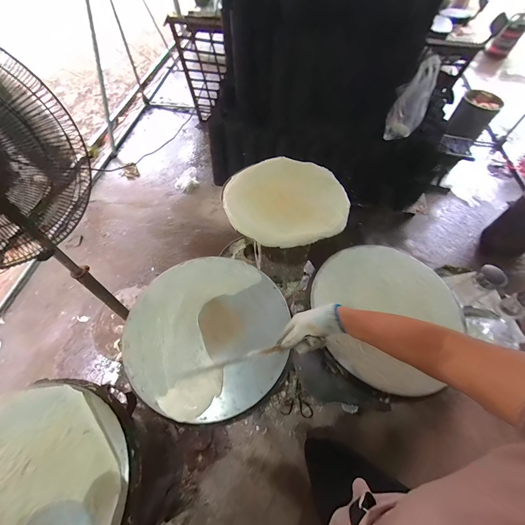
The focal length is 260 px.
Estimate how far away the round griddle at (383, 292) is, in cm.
67.9
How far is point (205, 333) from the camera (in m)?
0.612
